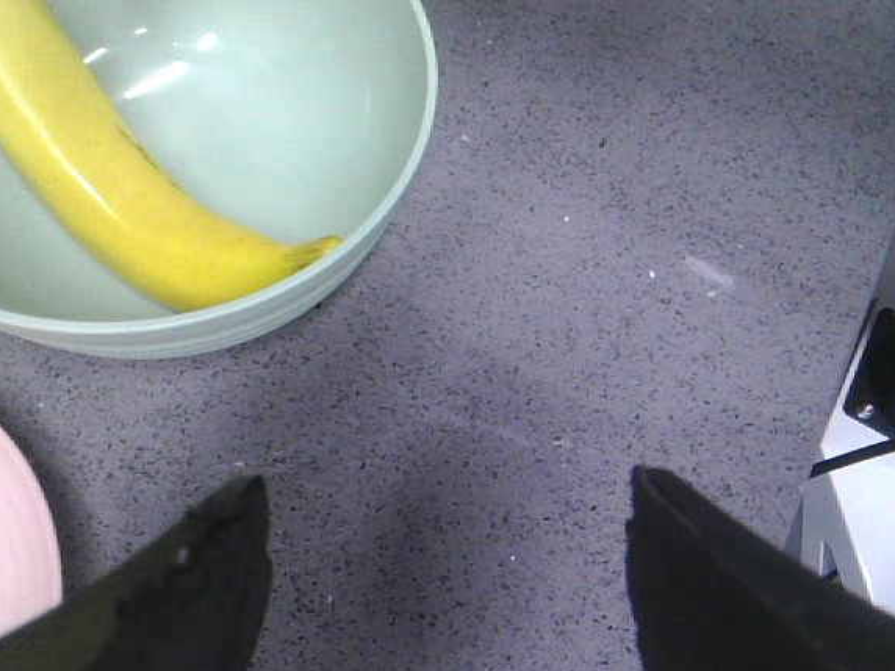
1. In the direction the gripper is pointing, how far off is the bowl located at (285, 110)?
To be level with the bowl located at (285, 110), the gripper must still advance 0.255 m.
2. What distance is the banana from the robot's fingertips?
The gap from the gripper tips to the banana is around 0.234 m.
3. Find the left/right offset of the bowl located at (285, 110) relative to the tips of the gripper.
Lining my fingers up with the bowl located at (285, 110) takes a sideways move of 0.067 m left.
4. Seen from my wrist camera, is the bowl located at (285, 110) above or below my line, and how far?
According to the wrist camera, the bowl located at (285, 110) sits relative to the claw's center line at 0.049 m up.
